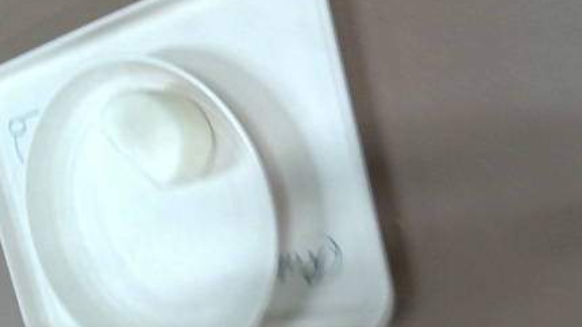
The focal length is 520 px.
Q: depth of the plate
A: It's roughly 36.1cm from the lens.
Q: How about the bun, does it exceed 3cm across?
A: Yes.
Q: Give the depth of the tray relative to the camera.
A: Maybe 28.7cm.
